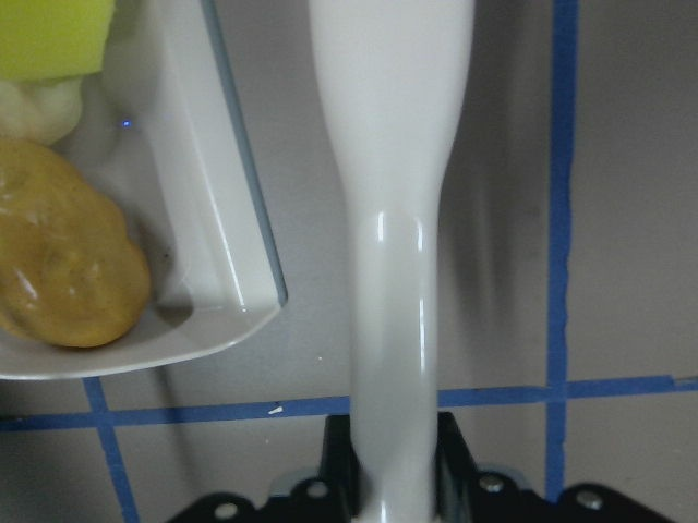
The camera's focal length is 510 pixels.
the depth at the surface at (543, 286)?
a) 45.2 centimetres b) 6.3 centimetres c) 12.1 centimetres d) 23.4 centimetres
d) 23.4 centimetres
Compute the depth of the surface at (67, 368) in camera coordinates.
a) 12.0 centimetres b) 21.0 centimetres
b) 21.0 centimetres
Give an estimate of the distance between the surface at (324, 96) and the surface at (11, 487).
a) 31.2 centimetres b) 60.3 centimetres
a) 31.2 centimetres
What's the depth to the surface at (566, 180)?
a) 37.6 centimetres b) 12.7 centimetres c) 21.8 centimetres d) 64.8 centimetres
c) 21.8 centimetres
